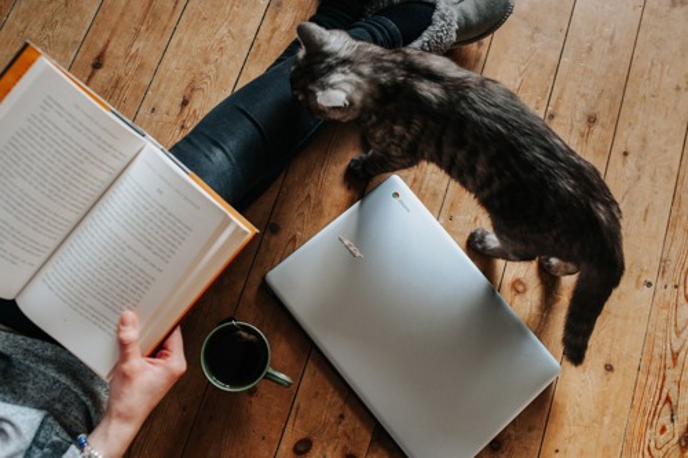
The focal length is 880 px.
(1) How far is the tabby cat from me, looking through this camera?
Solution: 0.997 meters.
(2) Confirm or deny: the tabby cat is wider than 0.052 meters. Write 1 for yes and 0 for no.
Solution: 1
